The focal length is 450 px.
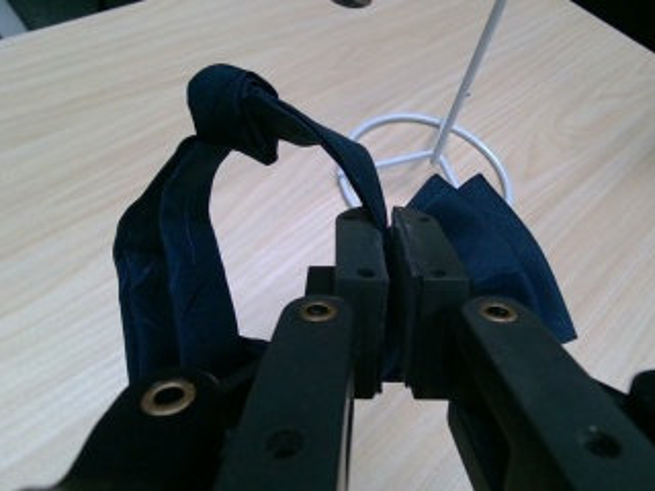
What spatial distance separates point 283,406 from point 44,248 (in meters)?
0.28

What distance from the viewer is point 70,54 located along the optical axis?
14.61 inches

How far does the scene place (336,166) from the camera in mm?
339

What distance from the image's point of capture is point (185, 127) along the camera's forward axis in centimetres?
34.3

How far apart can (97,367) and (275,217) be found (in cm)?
13.7

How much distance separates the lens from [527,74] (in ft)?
1.43

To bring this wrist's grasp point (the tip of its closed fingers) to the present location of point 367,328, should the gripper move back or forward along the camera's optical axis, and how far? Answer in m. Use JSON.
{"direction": "back", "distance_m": 0.024}

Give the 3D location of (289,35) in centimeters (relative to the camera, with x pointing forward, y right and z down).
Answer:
(41.9, -3.5, -19.7)

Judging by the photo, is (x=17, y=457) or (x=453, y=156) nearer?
(x=17, y=457)

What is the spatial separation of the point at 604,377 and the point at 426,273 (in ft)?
0.85

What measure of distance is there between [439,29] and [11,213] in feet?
1.35

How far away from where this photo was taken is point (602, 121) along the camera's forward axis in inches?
16.16

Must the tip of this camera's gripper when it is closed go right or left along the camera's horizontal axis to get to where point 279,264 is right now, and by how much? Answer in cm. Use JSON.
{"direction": "left", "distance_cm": 4.7}

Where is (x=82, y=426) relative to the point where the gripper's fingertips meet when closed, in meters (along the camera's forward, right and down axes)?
(0.118, -0.139, 0.089)

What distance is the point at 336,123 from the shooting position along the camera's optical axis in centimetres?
36.4

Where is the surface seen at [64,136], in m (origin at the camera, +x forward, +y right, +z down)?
(0.325, -0.187, -0.078)

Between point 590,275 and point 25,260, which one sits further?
point 590,275

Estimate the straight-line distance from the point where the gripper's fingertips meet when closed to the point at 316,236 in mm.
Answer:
195

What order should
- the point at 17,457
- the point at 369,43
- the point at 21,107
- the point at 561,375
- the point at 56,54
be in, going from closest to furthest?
1. the point at 561,375
2. the point at 17,457
3. the point at 21,107
4. the point at 56,54
5. the point at 369,43

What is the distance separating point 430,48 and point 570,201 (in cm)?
20.6

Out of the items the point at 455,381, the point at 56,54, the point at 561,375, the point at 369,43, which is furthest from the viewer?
the point at 369,43

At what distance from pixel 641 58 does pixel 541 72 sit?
0.488 feet

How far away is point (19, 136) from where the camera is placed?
12.63 inches

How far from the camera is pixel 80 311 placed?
0.26m

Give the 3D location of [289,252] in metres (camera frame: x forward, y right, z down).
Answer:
(0.295, -0.024, 0.005)

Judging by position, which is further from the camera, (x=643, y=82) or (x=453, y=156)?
(x=643, y=82)

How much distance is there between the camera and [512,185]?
1.154 ft
